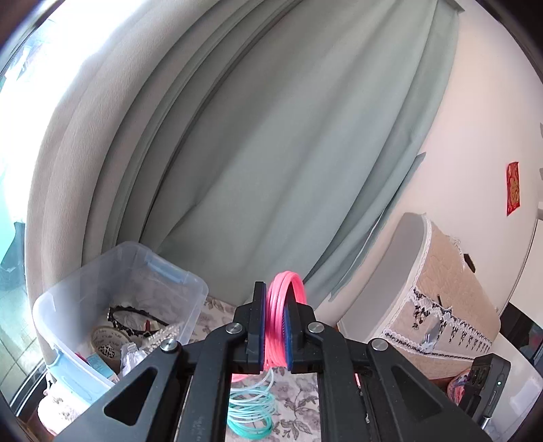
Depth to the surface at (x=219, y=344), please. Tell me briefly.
The surface at (x=219, y=344) sits 6.9 centimeters from the camera.
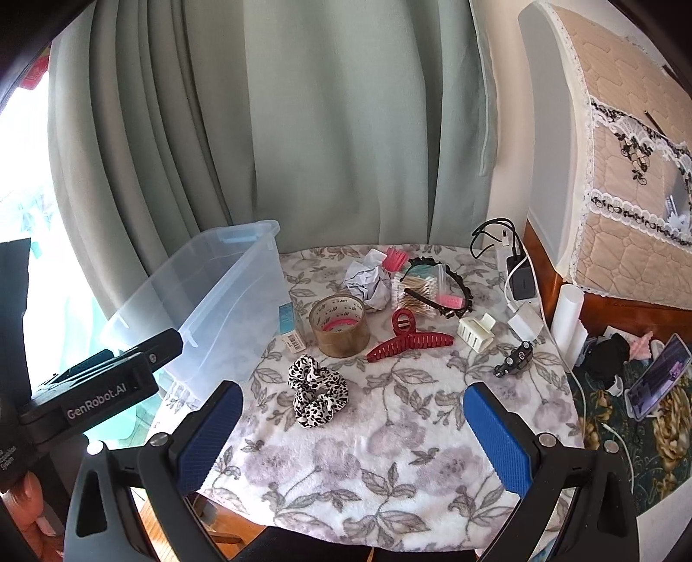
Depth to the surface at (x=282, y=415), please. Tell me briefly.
The surface at (x=282, y=415) sits 32.5 centimeters from the camera.
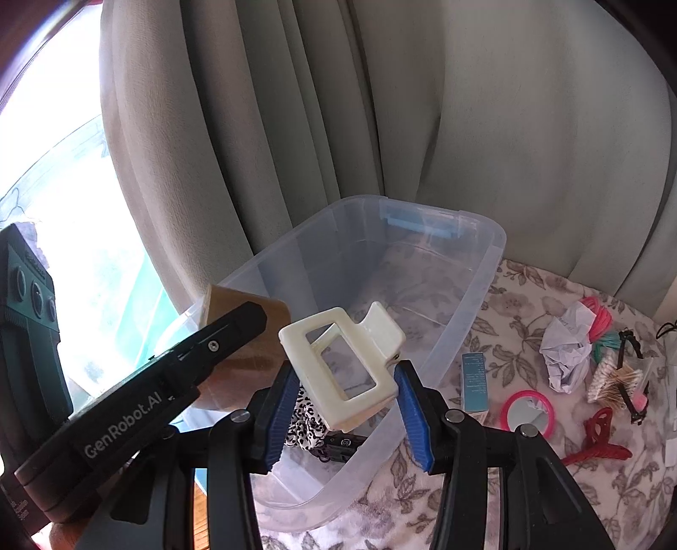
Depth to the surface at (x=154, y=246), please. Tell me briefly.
The surface at (x=154, y=246) sits 19.9 centimeters from the camera.
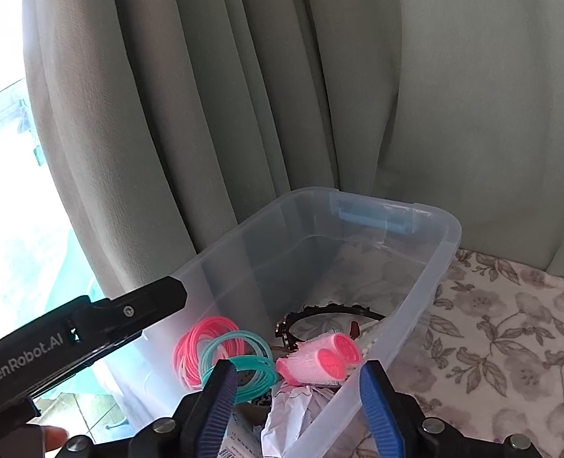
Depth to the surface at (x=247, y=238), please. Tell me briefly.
The surface at (x=247, y=238) sits 33.1 centimeters from the camera.
